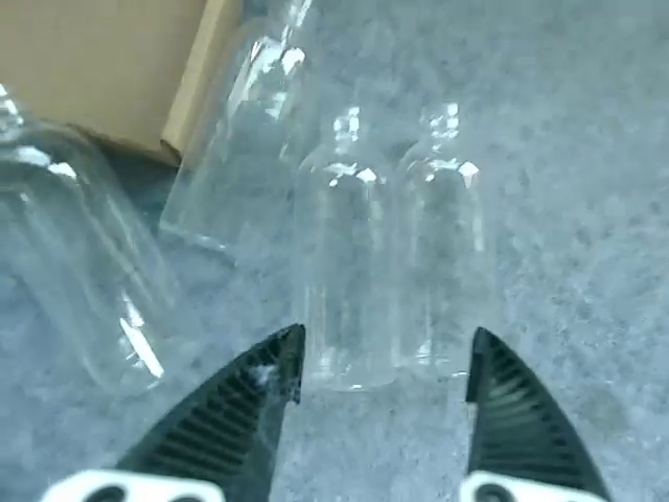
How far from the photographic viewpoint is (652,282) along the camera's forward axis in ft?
0.754

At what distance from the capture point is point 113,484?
0.070m

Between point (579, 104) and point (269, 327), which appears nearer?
point (269, 327)

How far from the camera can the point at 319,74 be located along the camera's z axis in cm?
21.5

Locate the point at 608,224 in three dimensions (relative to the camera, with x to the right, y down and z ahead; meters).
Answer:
(0.127, -0.013, 0.229)

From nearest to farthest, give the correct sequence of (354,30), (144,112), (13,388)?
(144,112), (13,388), (354,30)

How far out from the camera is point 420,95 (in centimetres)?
22.1

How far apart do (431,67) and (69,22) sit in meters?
0.160

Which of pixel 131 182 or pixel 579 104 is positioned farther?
pixel 579 104

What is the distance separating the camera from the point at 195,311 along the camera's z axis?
0.201m

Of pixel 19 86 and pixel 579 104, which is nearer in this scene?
pixel 19 86

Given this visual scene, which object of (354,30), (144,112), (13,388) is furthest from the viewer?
(354,30)

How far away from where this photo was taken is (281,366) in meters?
0.109

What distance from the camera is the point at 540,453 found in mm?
81

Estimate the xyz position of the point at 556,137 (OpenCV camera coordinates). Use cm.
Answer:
(10.2, -5.5, 22.9)

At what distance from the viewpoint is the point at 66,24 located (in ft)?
0.655

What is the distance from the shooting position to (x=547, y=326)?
22.2 cm

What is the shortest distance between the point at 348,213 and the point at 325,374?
72mm

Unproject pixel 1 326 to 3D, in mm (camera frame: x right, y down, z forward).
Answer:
(-140, 31, 191)

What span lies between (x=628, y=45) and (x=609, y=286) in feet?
0.404

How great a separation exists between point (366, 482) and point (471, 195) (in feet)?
0.454

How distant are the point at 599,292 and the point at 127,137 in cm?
21.4

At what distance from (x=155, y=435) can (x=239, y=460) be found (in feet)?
0.051
